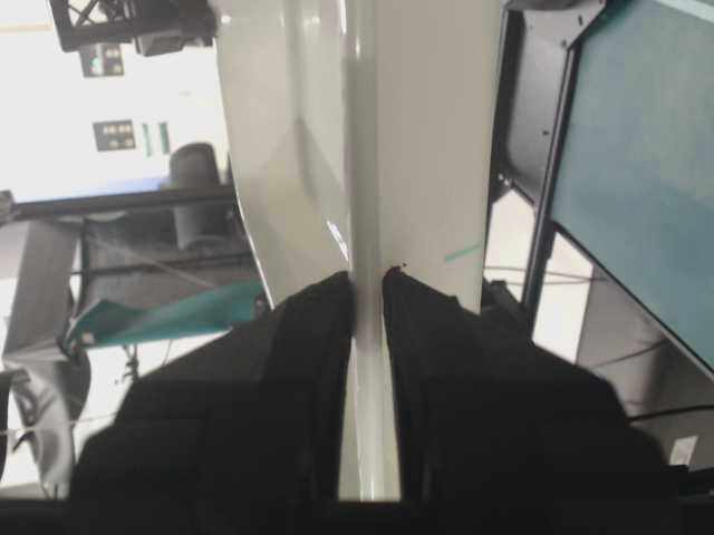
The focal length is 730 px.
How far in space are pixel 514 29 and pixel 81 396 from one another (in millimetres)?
2790

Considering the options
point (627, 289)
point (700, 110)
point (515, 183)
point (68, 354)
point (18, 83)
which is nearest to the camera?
point (700, 110)

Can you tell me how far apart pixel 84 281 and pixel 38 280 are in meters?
0.453

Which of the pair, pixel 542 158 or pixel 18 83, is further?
pixel 18 83

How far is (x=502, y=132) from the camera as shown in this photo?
1022 mm

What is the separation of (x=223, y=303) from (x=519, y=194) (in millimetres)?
2697

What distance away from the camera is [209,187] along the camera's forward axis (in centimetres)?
248.5

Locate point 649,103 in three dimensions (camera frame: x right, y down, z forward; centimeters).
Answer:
(28.7, -16.9, 69.9)

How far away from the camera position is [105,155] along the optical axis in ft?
14.402

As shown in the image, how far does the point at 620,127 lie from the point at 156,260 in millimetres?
3385

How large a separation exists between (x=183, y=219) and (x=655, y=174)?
6.414ft

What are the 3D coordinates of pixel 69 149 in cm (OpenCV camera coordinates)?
(-167.8, -76.2, 430.1)

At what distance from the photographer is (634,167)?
73.7 centimetres

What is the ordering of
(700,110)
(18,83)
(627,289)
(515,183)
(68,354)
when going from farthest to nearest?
(18,83) > (68,354) > (515,183) > (627,289) > (700,110)

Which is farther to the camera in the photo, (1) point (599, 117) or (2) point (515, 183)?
(2) point (515, 183)

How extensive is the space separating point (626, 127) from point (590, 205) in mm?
113

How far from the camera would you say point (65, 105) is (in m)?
4.202

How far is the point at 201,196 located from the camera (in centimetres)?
246.0

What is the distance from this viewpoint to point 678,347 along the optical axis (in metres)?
0.713

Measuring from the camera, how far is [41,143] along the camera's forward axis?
13.888 ft

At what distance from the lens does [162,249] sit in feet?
12.727

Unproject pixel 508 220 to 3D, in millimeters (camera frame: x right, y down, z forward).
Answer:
(226, -84, 1054)

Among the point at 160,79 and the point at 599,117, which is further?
the point at 160,79
